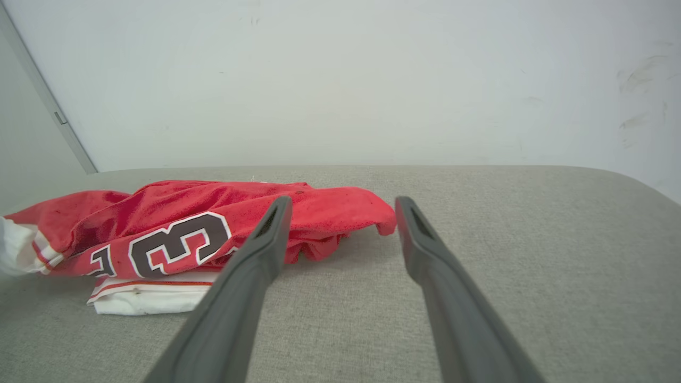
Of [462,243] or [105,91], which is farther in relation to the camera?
[105,91]

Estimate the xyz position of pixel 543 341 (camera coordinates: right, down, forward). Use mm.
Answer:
(143, 106, 174)

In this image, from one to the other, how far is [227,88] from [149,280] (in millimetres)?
496

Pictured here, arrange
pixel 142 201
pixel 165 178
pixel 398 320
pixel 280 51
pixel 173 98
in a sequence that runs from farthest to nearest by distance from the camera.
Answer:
pixel 173 98, pixel 280 51, pixel 165 178, pixel 142 201, pixel 398 320

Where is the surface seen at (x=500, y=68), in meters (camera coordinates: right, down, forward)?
(0.306, -0.229, 0.481)

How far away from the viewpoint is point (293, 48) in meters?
0.530

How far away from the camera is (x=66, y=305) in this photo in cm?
23.4

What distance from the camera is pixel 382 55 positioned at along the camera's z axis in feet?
1.664

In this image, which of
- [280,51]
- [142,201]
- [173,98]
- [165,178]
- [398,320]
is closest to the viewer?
[398,320]

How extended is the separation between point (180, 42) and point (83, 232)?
513 millimetres

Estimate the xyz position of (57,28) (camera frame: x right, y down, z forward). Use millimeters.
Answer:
(-695, -399, 592)

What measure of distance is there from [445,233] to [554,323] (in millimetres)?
112

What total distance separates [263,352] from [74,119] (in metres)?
0.959

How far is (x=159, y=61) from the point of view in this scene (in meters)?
0.595

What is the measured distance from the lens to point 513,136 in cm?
53.4

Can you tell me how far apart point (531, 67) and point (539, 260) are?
1.362 ft

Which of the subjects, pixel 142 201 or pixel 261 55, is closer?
pixel 142 201

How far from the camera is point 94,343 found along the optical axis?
201 mm

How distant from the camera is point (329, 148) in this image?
0.622 meters

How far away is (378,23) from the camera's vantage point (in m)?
0.483

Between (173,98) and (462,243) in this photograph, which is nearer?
(462,243)

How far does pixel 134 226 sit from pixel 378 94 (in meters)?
0.473

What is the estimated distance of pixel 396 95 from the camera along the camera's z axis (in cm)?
53.8
